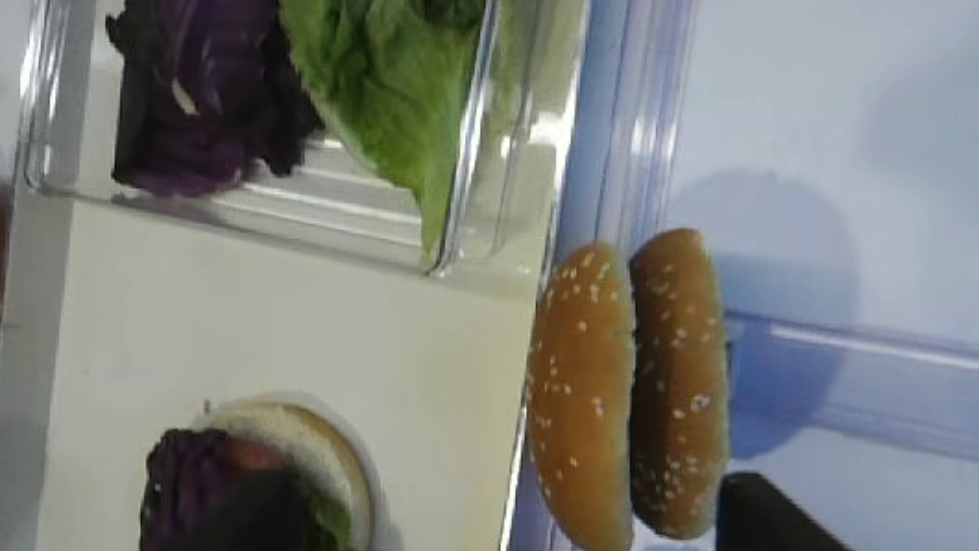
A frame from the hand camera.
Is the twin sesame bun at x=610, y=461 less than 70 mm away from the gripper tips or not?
No.
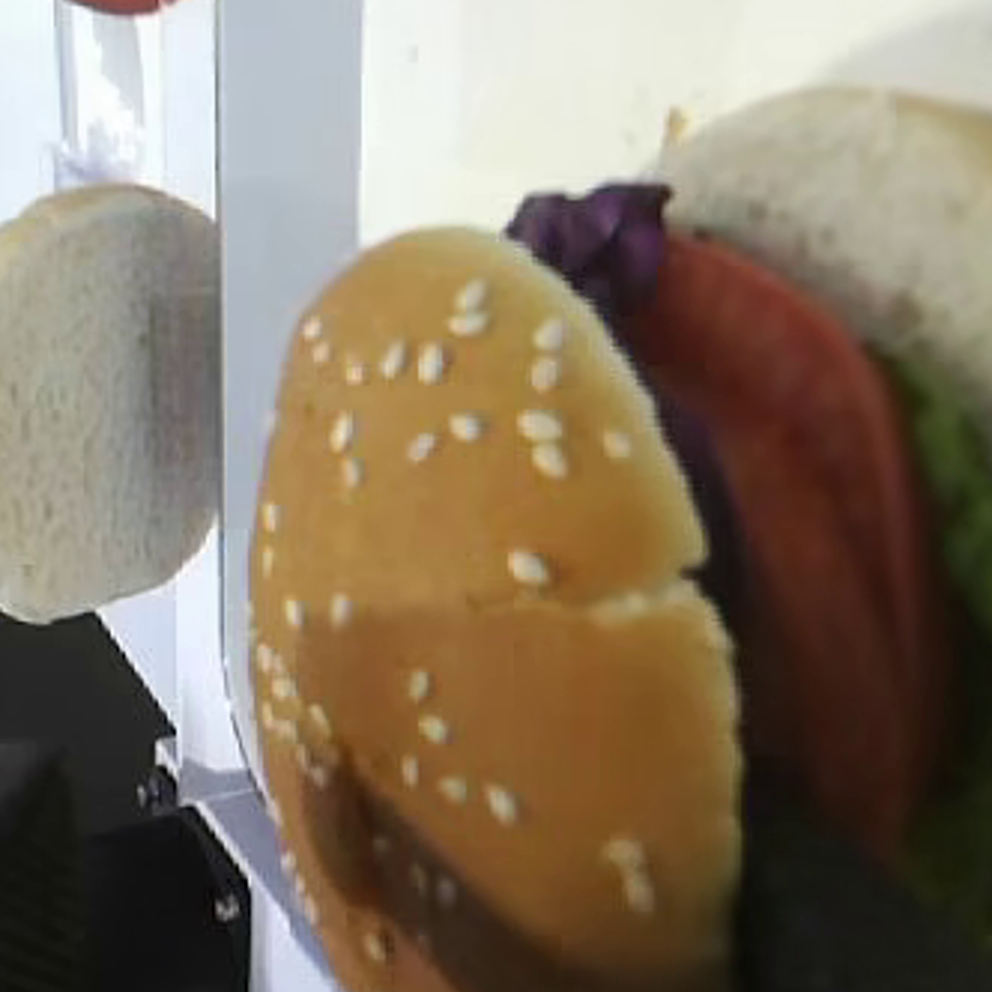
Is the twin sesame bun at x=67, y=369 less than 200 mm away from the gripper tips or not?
Yes.
